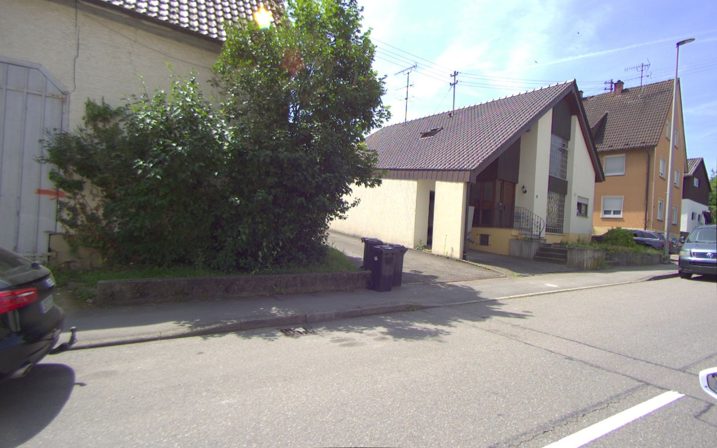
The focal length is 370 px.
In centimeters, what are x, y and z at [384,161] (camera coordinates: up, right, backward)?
(302, 109, -1765)

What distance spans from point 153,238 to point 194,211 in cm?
110

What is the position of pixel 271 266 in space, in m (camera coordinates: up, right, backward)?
(-0.80, -1.87, -7.67)

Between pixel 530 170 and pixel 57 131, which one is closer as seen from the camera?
pixel 57 131

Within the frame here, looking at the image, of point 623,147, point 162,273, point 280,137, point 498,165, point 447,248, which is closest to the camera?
point 162,273

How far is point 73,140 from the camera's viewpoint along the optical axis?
6401 mm

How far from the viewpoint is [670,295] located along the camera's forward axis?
8.82m

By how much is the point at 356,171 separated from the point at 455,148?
24.7ft

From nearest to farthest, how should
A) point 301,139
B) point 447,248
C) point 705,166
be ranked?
point 301,139 < point 447,248 < point 705,166

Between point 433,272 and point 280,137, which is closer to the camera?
point 280,137

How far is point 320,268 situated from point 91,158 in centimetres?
446

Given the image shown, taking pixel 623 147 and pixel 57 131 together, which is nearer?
pixel 57 131

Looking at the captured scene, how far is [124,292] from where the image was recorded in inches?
229

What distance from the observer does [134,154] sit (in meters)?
7.15

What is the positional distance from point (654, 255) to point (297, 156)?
60.7 feet

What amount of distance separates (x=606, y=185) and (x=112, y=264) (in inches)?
1148

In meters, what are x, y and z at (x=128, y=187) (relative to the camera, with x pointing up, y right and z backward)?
(0.78, -4.77, -7.53)

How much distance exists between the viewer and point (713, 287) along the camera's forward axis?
10.2 metres

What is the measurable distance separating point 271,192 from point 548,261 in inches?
435

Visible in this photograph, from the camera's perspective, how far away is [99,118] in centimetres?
723

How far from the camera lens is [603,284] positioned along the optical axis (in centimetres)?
1055

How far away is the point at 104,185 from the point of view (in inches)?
290

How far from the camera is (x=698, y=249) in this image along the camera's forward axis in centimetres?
1269
